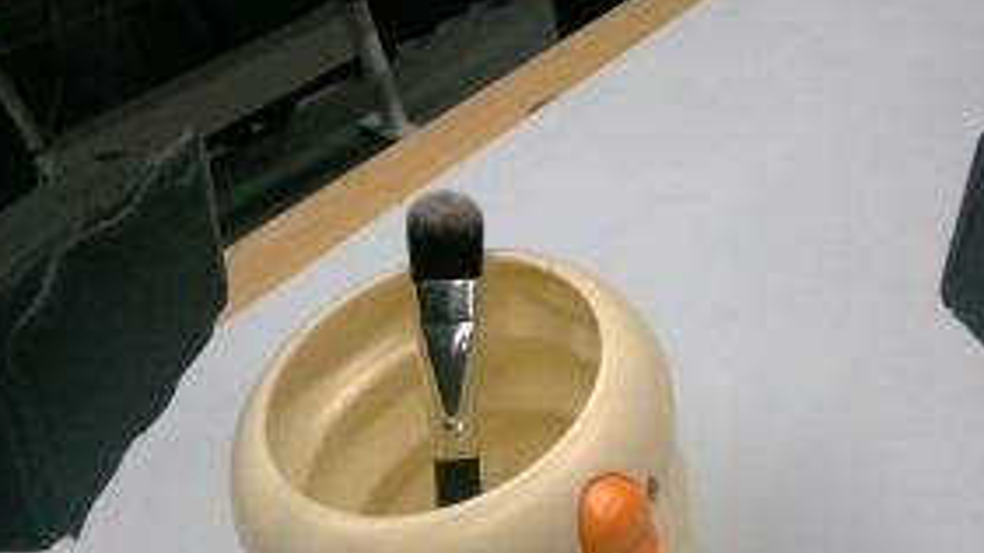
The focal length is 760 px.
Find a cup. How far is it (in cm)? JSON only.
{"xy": [572, 533], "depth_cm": 14.0}
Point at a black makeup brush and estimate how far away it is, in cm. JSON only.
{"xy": [442, 229], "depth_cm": 20.0}
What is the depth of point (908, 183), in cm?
35.5
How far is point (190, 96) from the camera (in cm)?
164.4
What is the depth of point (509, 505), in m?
0.14
